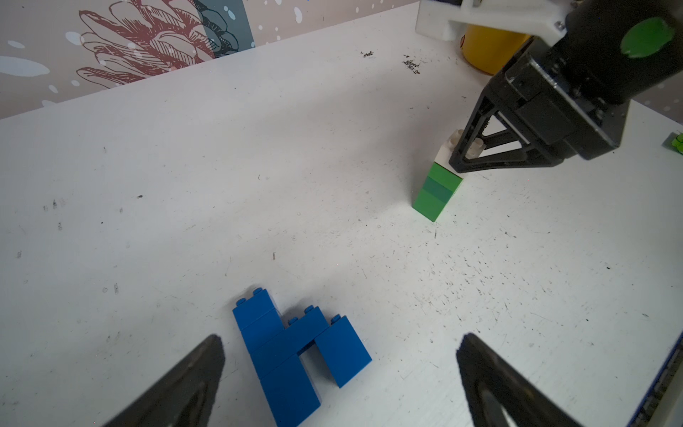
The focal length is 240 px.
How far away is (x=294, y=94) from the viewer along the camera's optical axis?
0.420 m

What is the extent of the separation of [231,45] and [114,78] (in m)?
0.219

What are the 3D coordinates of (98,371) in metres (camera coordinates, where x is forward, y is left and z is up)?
(0.208, 0.210, -0.133)

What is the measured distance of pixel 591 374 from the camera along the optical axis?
0.712 ft

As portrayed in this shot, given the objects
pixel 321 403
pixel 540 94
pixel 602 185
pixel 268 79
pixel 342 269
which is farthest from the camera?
pixel 268 79

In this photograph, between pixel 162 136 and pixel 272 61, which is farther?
pixel 272 61

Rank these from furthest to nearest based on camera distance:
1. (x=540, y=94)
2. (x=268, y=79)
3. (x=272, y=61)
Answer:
(x=272, y=61) > (x=268, y=79) > (x=540, y=94)

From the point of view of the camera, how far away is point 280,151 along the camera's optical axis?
349 mm

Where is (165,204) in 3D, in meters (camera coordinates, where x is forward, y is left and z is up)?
(0.297, 0.215, 0.005)

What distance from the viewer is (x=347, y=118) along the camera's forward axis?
0.391 meters

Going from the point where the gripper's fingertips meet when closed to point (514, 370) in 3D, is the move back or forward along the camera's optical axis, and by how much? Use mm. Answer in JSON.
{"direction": "back", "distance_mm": 21}

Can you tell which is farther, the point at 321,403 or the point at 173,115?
the point at 173,115

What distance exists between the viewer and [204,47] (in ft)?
1.569

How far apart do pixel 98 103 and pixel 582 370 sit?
28.00 inches

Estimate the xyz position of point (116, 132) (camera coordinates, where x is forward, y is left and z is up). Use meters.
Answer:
(0.360, 0.336, 0.107)

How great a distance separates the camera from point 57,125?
1.199 ft

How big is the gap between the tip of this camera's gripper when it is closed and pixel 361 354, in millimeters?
114

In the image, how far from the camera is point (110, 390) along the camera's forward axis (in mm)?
201

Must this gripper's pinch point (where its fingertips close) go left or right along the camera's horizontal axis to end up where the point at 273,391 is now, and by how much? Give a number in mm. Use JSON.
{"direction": "left", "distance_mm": 49}

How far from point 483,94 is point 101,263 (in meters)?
0.384

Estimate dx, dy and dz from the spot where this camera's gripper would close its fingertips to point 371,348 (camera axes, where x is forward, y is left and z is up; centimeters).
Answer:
(12.7, -3.0, -7.1)

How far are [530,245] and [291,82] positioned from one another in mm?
433

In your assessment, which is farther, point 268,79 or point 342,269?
point 268,79

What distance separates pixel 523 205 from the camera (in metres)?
0.310

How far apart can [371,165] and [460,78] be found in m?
0.284

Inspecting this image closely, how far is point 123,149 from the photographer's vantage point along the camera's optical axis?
13.48 inches

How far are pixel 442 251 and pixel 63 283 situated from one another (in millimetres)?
403
